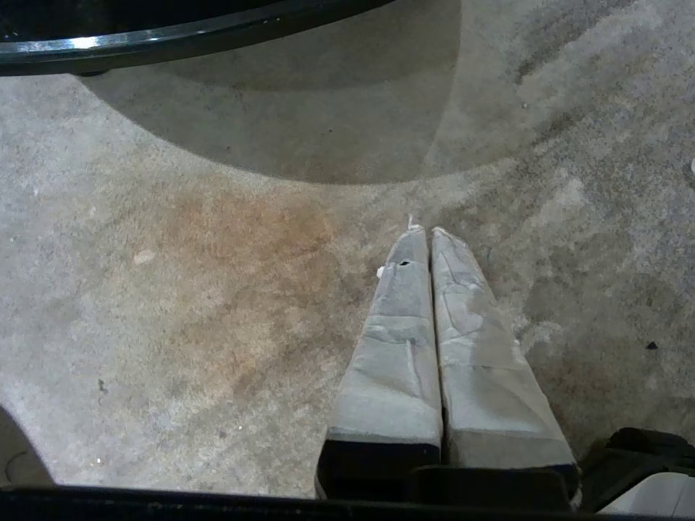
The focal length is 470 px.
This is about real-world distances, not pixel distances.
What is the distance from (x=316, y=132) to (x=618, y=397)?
0.534 m

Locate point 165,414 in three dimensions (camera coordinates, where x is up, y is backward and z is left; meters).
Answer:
(-0.192, -0.595, 0.225)

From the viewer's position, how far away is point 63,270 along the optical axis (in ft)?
2.075

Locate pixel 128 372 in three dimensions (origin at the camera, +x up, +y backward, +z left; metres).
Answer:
(-0.141, -0.607, 0.274)

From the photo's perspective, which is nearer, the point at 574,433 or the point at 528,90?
the point at 574,433

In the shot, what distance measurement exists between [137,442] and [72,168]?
370mm

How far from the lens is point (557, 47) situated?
65.9 centimetres

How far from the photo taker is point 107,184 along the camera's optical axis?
648 millimetres

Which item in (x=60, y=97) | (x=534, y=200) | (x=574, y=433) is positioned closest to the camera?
(x=574, y=433)

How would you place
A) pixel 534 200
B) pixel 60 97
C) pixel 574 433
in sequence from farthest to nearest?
pixel 60 97 > pixel 534 200 > pixel 574 433

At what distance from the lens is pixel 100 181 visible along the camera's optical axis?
2.131 ft

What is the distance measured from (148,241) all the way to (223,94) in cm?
22.6

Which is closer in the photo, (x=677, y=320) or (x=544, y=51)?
(x=677, y=320)

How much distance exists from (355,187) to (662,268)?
43.2 cm

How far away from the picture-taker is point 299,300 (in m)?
0.612

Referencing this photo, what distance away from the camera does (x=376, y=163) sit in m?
0.640

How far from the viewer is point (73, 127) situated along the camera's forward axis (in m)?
0.665

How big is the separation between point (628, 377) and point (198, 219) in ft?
1.975

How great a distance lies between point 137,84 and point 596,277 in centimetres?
68.2

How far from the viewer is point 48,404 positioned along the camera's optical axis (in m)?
0.608

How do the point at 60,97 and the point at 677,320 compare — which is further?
the point at 60,97

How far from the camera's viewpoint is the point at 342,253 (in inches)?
24.43

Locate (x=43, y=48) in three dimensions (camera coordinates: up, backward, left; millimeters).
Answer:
(90, -208, 128)
